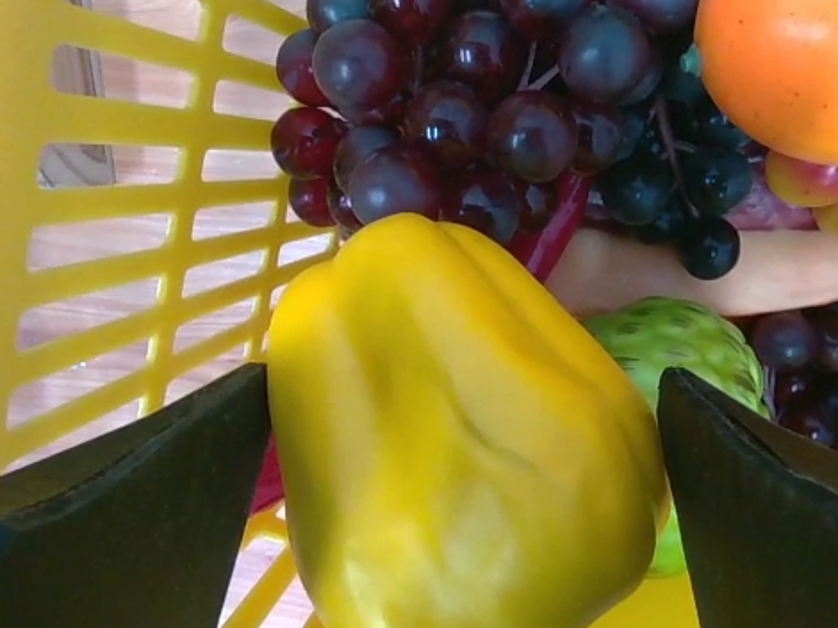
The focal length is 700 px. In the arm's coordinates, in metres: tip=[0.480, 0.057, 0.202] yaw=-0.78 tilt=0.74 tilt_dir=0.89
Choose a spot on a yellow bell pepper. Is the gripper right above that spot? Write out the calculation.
Yellow bell pepper: at (476, 495)
Spot straight below the gripper: (464, 384)
Gap right in the image ≈ 0.008 m
Gap up in the image ≈ -0.006 m
Image right, in the arm's axes = (cos(yaw), sin(yaw)) = (cos(-0.78), sin(-0.78)) = (0.711, -0.703)
Image up, in the arm's axes = (-sin(yaw), cos(yaw)) = (0.703, 0.711)
Move = gap right × image right + gap up × image up = 0.008 × (0.711, -0.703) + (-0.006) × (0.703, 0.711) = (0.001, -0.010) m
New position = tip + move = (0.480, 0.057) + (0.001, -0.010) = (0.481, 0.047) m
Distance to move = √(0.001² + (-0.010)²) = 0.010 m
Lined up (within 0.02 m)? 0.010 < 0.02, so yes
